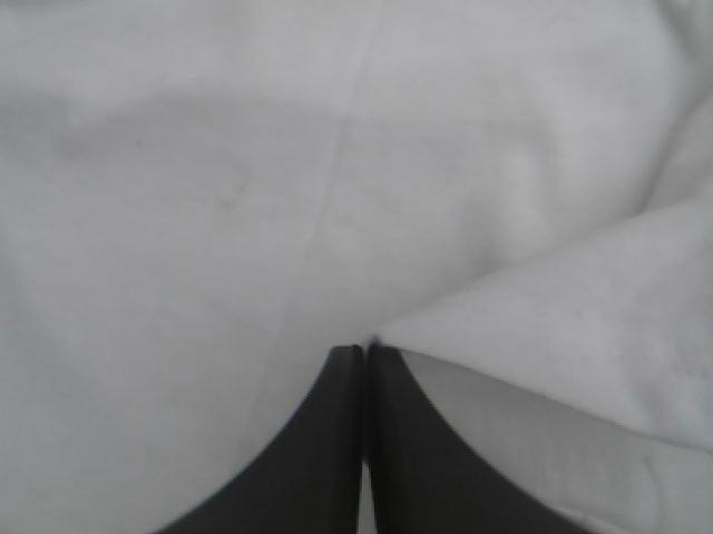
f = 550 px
Which one's further back, the point at column 378, row 428 or the point at column 417, row 181?
point at column 417, row 181
Which one's further back, the point at column 70, row 190 or the point at column 640, row 180?
point at column 70, row 190
Which one's further back, the point at column 159, row 189 or the point at column 647, row 481?
point at column 159, row 189
What's the range from the camera to the point at column 233, row 416 in centimetres? Number only.
20.2
Determine the distance from the point at column 70, row 190 to the point at column 417, row 181. (in centimetres) Number only.
14.2
